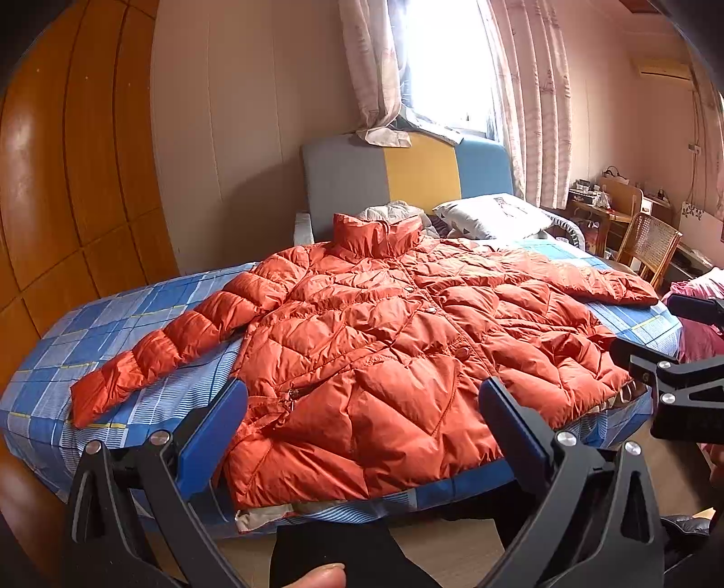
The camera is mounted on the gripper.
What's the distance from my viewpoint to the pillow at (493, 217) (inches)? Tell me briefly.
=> 37.5 in, roughly.
